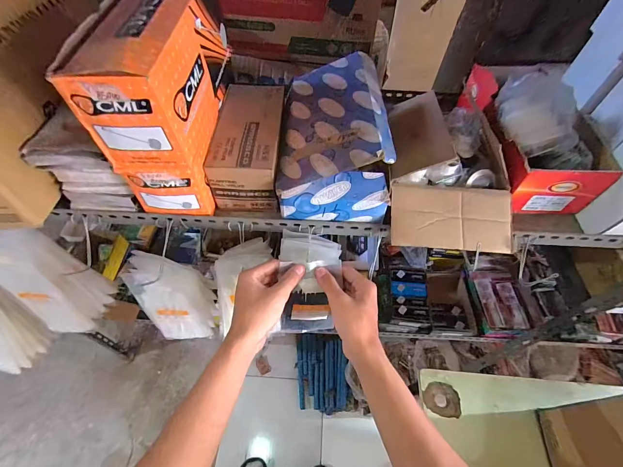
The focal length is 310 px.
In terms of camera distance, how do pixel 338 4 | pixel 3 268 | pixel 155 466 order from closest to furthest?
pixel 155 466
pixel 3 268
pixel 338 4

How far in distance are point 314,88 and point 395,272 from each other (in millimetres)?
659

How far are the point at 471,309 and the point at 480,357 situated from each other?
41.6 centimetres

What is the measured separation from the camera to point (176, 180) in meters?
0.456

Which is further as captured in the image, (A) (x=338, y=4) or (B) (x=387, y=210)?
(A) (x=338, y=4)

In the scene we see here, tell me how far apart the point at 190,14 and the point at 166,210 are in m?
0.295

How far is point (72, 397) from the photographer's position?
4.191ft

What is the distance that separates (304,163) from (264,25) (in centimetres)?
47.8

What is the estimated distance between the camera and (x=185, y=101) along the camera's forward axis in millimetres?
399

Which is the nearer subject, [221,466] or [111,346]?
[221,466]

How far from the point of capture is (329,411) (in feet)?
4.146

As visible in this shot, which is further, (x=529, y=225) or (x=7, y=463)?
(x=7, y=463)

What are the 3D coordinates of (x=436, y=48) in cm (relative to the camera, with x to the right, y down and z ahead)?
(44.6, -66.1, 109.3)

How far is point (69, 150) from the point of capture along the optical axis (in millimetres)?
456

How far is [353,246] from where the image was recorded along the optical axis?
1085mm

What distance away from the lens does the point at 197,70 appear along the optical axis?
43.9 centimetres

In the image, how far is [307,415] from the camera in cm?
127.3

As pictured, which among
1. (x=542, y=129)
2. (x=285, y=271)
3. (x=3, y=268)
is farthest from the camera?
(x=3, y=268)

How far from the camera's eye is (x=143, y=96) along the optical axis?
340 mm

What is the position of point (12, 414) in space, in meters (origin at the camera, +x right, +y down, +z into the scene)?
(-1.172, 0.709, 1.197)

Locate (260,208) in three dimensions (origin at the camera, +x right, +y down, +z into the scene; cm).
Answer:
(-9.2, -4.6, 54.9)

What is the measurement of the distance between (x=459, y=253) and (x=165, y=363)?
1.338m

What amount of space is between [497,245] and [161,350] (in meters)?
1.427
